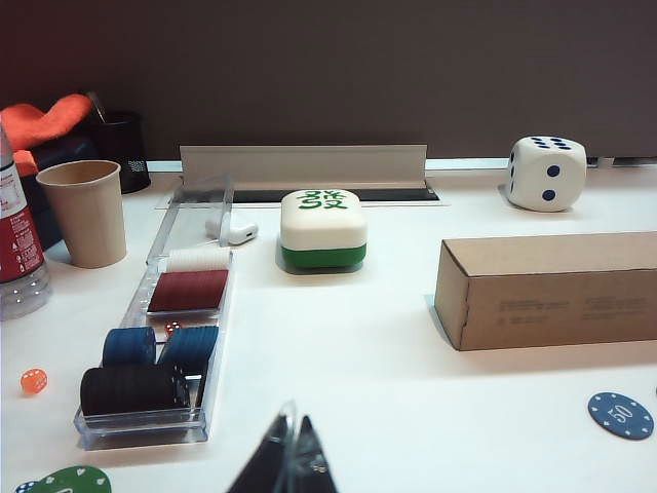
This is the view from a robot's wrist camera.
- How far away does the surface at (209, 444) sit from the point where this was shot in centimeters? Round it.
- Roughly 29 centimetres
- How far apart are the surface at (549, 431) and the surface at (209, 444) in real space, point to point in centimeters? Round it.
- Roughly 21 centimetres
- which one is more distant the surface at (261, 269) or the surface at (311, 390)
- The surface at (261, 269)
- In this image, is the surface at (523, 367) over 90 centimetres away from the camera? Write 1 for yes and 0 for no.
- 0
- Q: distance between the surface at (311, 390) and the surface at (313, 413) in centimeters? Round it.
- Roughly 2 centimetres
